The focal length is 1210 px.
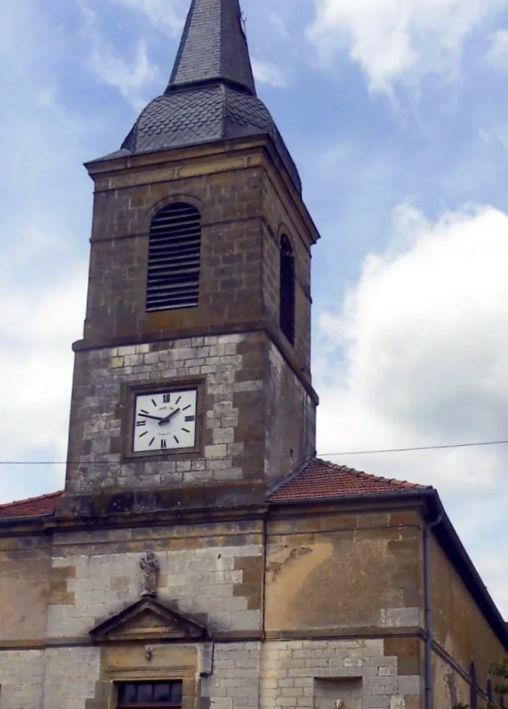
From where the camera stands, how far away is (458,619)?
23.9 meters

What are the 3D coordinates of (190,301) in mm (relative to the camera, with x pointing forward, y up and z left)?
(22639, 985, 1183)

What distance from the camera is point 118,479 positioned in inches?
845

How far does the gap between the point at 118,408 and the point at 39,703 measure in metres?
5.38

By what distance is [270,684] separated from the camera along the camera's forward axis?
1914cm

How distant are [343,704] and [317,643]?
3.38 feet

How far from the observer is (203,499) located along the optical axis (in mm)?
20682

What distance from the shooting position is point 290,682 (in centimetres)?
1903

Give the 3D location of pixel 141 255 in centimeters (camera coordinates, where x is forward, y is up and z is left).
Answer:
(2331, 191, 218)

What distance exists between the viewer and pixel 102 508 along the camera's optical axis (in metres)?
21.2

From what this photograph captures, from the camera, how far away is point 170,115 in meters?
25.0

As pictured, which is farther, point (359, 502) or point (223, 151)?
point (223, 151)

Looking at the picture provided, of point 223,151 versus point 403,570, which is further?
point 223,151

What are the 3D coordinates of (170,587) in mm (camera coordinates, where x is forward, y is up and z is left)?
(20266, -3927, 1402)

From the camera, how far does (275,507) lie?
66.2 feet

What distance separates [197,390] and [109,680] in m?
5.30

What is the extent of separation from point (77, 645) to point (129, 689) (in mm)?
1182

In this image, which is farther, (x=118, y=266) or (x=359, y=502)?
(x=118, y=266)

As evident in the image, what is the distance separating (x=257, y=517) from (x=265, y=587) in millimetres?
1199

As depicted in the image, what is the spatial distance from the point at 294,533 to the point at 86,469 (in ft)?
13.8

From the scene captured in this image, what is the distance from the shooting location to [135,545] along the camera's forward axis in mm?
20730
